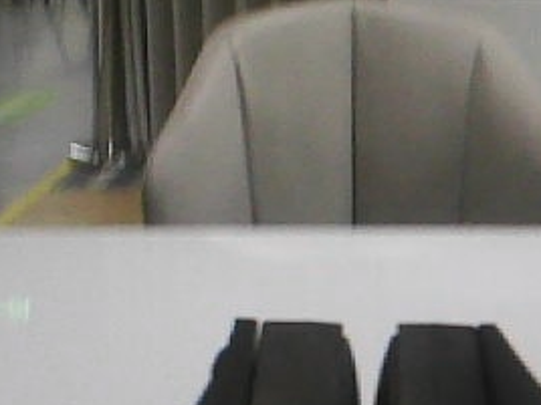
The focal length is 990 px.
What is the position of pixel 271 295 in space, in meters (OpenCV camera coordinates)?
(0.001, 0.069, 0.745)

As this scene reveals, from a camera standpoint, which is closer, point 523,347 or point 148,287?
point 523,347

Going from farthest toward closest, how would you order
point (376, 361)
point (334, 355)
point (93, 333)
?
1. point (93, 333)
2. point (376, 361)
3. point (334, 355)

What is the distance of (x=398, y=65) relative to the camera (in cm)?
114.4

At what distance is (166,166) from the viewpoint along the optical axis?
1.046 m

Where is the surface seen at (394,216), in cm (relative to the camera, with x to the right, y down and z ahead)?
(14.5, 1.7, 114.8)

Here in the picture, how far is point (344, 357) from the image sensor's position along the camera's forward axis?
107 mm

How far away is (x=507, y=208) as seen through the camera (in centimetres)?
107.9

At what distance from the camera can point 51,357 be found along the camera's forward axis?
2.159 feet

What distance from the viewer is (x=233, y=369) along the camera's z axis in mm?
104

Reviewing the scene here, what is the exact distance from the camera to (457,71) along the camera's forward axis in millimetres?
1122

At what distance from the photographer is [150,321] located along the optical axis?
70.4 cm

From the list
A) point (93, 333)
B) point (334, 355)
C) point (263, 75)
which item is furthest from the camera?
point (263, 75)

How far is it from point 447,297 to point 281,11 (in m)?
0.546

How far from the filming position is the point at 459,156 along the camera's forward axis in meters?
1.116

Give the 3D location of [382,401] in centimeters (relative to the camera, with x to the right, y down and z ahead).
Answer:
(1.2, 2.1, 10.6)

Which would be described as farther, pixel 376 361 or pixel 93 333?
pixel 93 333

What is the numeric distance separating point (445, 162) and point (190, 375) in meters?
0.577

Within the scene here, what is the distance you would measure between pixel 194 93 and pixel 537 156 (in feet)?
1.254

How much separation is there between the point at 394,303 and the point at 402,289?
2.7cm

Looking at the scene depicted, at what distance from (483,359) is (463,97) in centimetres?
103.8

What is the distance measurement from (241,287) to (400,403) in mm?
662

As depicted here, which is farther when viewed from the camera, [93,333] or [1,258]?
[1,258]
